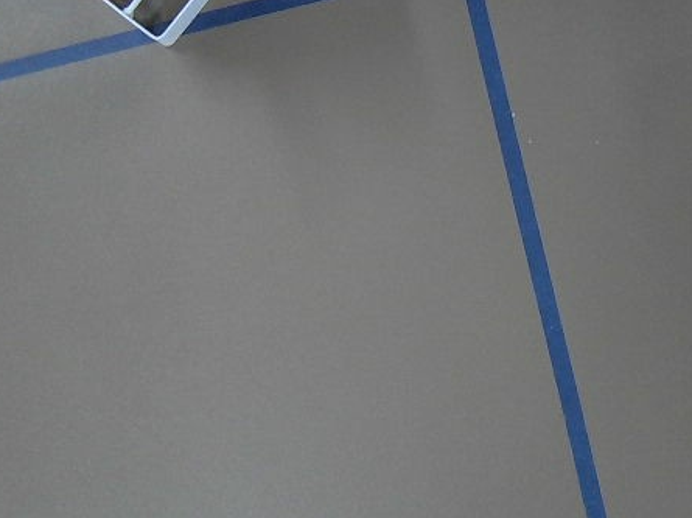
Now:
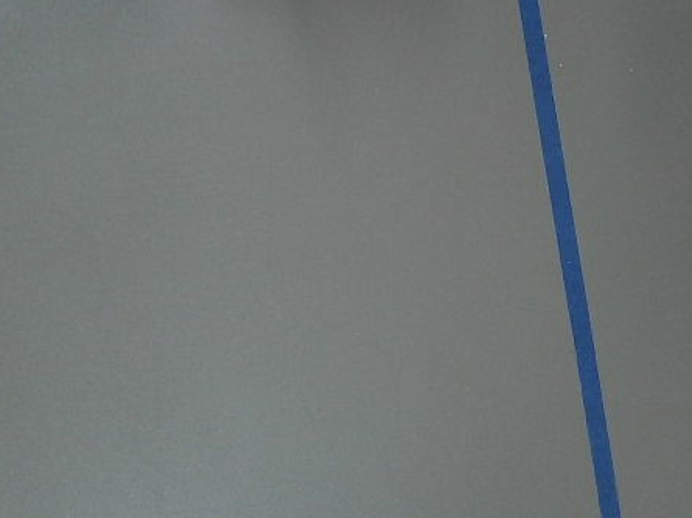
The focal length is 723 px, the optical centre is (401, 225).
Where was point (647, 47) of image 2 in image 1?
[610, 119]
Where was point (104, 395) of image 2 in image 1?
[112, 482]
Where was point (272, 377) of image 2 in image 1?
[273, 455]
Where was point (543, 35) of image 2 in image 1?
[511, 113]
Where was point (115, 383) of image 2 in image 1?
[122, 469]
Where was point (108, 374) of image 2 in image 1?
[114, 460]
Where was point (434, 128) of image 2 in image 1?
[414, 206]
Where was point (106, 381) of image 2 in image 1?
[113, 468]
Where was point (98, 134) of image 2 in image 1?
[98, 231]
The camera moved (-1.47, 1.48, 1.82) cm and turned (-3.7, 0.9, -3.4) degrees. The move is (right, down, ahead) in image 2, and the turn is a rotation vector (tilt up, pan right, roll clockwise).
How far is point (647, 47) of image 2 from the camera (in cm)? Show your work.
In image 1: (610, 119)
Lens distortion: small
Without the rotation = (610, 119) rotated by (3.7, -0.9, 3.4) degrees = (607, 84)
Disparity in x = 607 - 647 = -40 px
Pixels from centre = 607 - 401 = 206 px
Depth = (focal length * move right - pixels from centre * move ahead) / disparity = (723 * (-1.47) - 206 * 1.82) / (-40) = (-1062.81 - 374.92) / (-40) = -1437.73 / (-40) = 35.9 cm
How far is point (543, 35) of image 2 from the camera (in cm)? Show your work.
In image 1: (511, 113)
Lens distortion: small
Without the rotation = (511, 113) rotated by (3.7, -0.9, 3.4) degrees = (509, 71)
Disparity in y = 71 - 35 = 36 px
Pixels from centre = 71 - 225 = -154 px
Depth = (focal length * move down - pixels from centre * move ahead) / disparity = (723 * 1.48 - (-154) * 1.82) / 36 = (1070.04 - (-280.28)) / 36 = 1350.32 / 36 = 37.5 cm
